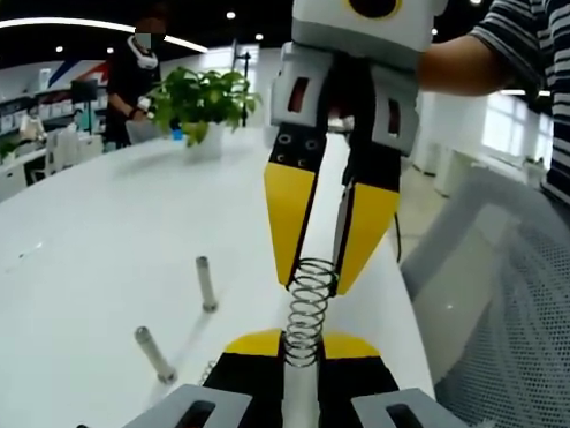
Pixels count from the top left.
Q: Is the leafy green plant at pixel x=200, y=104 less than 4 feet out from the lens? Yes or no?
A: yes
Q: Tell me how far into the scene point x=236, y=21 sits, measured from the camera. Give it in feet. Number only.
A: 11.3
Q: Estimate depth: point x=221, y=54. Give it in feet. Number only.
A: 13.3
